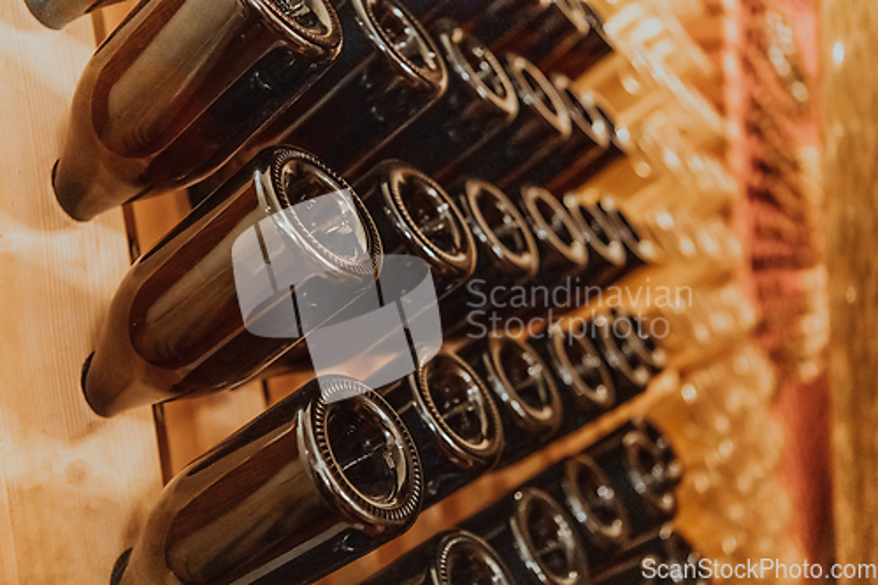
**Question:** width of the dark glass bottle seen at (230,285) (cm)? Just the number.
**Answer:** 9.1

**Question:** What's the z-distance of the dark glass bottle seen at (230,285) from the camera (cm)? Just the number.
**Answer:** 55.8

